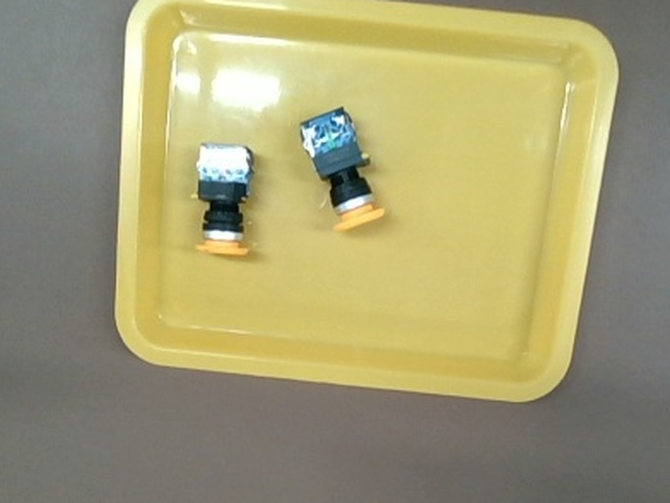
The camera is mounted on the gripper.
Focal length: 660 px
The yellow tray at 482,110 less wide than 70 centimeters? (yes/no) yes
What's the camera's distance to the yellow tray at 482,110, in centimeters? 47.6 centimeters
